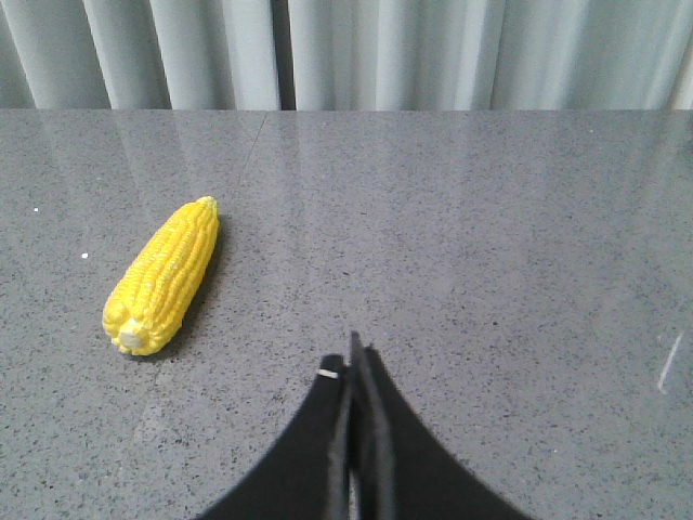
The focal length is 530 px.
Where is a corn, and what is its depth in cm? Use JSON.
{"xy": [147, 303], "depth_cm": 35.2}
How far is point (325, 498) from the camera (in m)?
0.065
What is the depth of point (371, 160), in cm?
61.7
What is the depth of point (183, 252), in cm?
40.1
